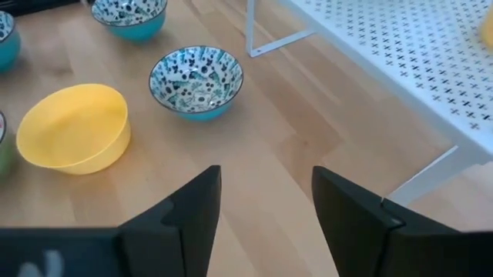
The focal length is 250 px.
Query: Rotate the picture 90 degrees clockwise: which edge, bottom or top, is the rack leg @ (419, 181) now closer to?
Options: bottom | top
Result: bottom
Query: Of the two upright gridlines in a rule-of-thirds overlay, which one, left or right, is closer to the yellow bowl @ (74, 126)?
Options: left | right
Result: left
